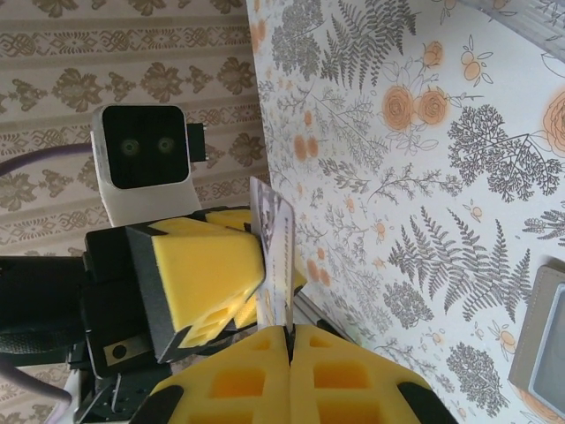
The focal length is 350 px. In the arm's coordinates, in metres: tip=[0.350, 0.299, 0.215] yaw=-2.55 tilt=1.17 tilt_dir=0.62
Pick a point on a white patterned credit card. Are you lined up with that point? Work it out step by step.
White patterned credit card: at (272, 246)
Spot straight below the gripper: right of the picture
Error right in the picture ≈ -0.022 m
Error up in the picture ≈ 0.018 m
Picture right, in the arm's axes = (cos(yaw), sin(yaw)) = (cos(-2.55), sin(-2.55)) = (-0.830, -0.558)
Picture up, in the arm's axes = (-sin(yaw), cos(yaw)) = (0.558, -0.830)
Move = error right × picture right + error up × picture up = -0.022 × (-0.830, -0.558) + 0.018 × (0.558, -0.830) = (0.028, -0.003) m
New position = tip + move = (0.350, 0.299) + (0.028, -0.003) = (0.378, 0.296) m
Distance to move = √(0.028² + (-0.003)²) = 0.028 m
Lined up (within 0.02 m)? 0.028 ≥ 0.02, so no
